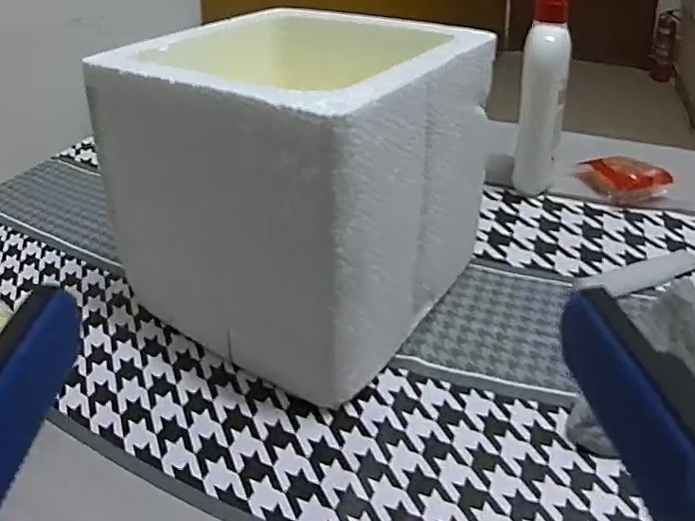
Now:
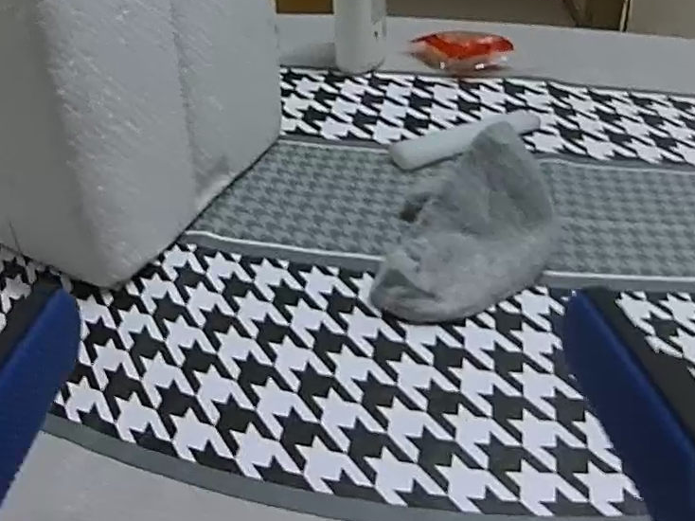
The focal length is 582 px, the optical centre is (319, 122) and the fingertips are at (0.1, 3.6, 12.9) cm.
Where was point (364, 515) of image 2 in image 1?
out of view
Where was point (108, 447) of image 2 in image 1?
out of view
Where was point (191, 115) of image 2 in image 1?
[421, 254]
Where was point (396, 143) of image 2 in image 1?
[576, 277]
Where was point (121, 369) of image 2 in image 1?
[350, 490]
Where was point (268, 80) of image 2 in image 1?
[473, 211]
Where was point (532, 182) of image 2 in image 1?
out of view
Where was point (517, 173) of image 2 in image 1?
out of view
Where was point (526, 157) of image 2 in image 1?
out of view
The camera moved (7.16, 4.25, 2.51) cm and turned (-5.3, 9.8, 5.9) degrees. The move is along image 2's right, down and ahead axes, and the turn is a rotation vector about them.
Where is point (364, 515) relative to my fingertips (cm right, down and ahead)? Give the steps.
In image 1: out of view, so can't triangulate
Depth by eye ≈ 15.6 cm
Right of the camera ≈ 1.4 cm
Down from the camera ≈ 12.7 cm
From the fingertips = (right, down, depth) - fingertips = (1.4, 12.7, 15.6) - (0.1, 3.6, 12.9) = (1.3, 9.1, 2.7) cm
Is that point where the fingertips would close? no
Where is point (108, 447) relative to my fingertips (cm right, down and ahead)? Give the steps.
In image 1: out of view, so can't triangulate
Depth by eye ≈ 17.9 cm
Right of the camera ≈ -7.7 cm
Down from the camera ≈ 11.9 cm
From the fingertips = (right, down, depth) - fingertips = (-7.7, 11.9, 17.9) - (0.1, 3.6, 12.9) = (-7.8, 8.3, 5.0) cm
Is that point where the fingertips would close? no
